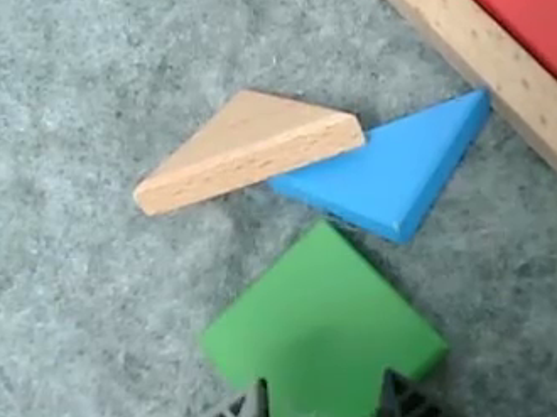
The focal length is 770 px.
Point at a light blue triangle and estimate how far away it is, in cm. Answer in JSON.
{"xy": [390, 171], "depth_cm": 13.7}
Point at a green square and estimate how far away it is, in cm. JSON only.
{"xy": [323, 336], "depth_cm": 13.4}
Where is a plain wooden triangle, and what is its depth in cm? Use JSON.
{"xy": [250, 147], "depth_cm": 13.6}
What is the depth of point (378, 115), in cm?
14.7
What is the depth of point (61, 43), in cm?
16.5
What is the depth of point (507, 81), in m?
0.137
